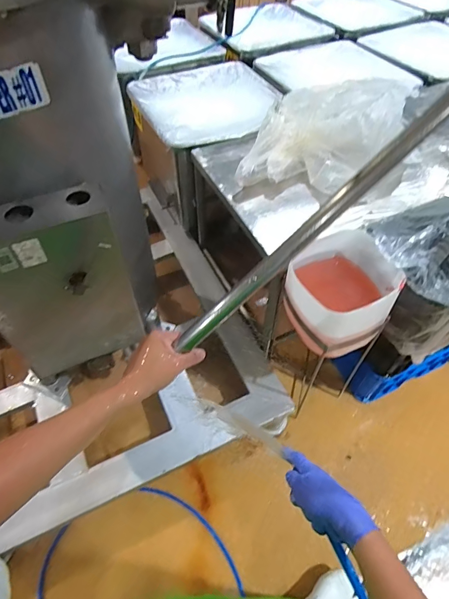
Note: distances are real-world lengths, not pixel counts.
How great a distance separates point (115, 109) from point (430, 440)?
1642 mm

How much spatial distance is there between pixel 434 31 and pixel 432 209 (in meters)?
1.68

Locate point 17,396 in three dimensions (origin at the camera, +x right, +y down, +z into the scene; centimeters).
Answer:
(-80.3, 37.4, 146.7)

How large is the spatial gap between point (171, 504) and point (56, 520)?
0.39 metres

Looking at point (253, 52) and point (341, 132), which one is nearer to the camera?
point (341, 132)

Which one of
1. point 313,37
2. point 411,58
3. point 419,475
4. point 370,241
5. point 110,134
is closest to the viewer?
point 110,134

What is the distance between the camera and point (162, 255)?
1.89 meters

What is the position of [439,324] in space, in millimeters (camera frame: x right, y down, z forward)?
(628, 73, 1107)

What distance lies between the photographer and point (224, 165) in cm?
142.7

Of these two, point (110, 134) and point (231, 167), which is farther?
point (231, 167)

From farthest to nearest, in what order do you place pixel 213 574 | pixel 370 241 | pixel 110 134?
pixel 213 574
pixel 370 241
pixel 110 134

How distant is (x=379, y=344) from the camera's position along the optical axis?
1.29 metres

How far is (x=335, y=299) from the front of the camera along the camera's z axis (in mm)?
1235

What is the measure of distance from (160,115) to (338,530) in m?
1.77

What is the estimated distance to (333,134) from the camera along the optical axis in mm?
1338

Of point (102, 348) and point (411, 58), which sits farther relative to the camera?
point (411, 58)

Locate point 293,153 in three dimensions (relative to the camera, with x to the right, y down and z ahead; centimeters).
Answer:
(25.5, -53.5, 139.1)

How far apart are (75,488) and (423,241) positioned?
52.34 inches

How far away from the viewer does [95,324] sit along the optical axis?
1.06 metres

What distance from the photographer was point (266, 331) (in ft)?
4.84

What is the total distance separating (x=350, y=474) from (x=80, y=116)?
1.48 metres

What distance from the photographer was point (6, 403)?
4.780 feet

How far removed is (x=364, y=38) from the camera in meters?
2.17
